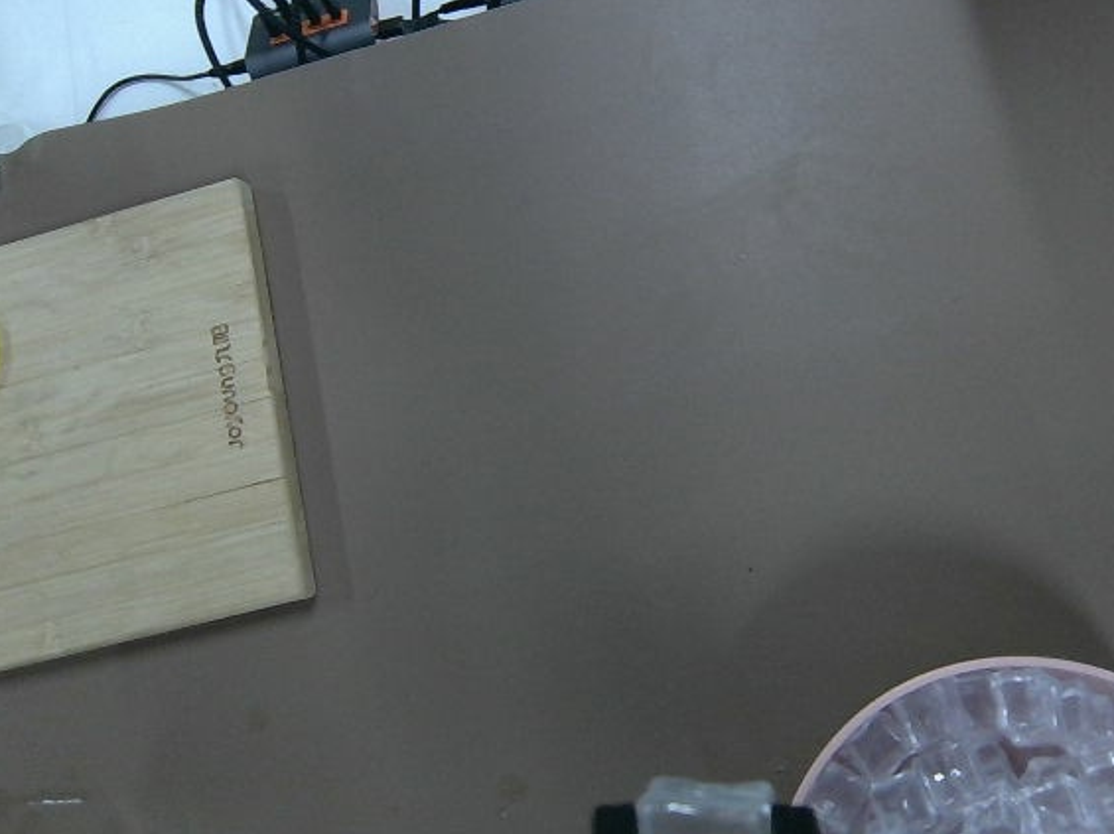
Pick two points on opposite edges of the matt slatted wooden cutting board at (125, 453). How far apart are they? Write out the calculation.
True size ≈ 23.7 cm
Edge pixels: (88, 221), (154, 632)
Apparent size = sqrt((154 - 88)^2 + (632 - 221)^2) = 416 px
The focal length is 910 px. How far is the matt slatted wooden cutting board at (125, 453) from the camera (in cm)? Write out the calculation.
Distance from the camera = focal length * true size / apparent size = 910 * 23.7 / 416 = 51.8 cm
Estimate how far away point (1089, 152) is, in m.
0.472
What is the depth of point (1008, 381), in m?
0.458
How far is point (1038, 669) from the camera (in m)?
0.356
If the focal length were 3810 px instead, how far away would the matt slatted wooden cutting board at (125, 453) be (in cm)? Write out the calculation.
Distance from the camera = focal length * true size / apparent size = 3810 * 23.7 / 416 = 217.1 cm
